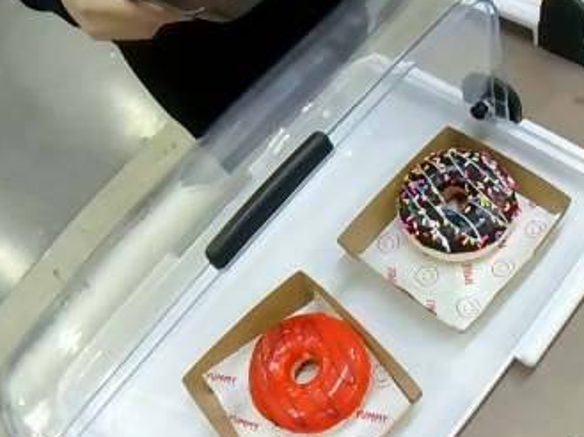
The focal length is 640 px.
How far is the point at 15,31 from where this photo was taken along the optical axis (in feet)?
8.80

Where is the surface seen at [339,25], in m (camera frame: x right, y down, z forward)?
(0.030, -0.131, 0.423)

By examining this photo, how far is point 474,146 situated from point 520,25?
0.19 metres

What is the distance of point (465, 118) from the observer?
0.55 metres

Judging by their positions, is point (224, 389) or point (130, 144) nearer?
point (224, 389)

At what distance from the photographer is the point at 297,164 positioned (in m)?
0.35

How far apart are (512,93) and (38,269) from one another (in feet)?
5.66

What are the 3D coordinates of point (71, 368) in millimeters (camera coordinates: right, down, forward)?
(-130, 84, 353)

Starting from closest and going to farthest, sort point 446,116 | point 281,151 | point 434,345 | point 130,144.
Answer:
point 281,151
point 434,345
point 446,116
point 130,144

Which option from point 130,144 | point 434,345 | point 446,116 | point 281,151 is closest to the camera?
point 281,151

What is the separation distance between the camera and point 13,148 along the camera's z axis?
2.24 meters

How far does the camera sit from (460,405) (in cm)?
43.4

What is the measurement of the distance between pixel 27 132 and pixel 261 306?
6.747ft

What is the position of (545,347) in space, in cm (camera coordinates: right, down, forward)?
(17.9, 9.1, 42.4)

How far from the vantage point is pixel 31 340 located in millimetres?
380

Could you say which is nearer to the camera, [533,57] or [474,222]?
[474,222]

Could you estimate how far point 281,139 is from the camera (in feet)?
1.22

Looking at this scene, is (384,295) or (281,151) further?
(384,295)

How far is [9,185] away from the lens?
84.65 inches

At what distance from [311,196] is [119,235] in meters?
0.21

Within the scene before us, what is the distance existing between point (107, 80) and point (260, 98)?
6.592 ft

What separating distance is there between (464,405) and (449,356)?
0.04 metres

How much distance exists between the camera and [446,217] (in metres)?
0.48
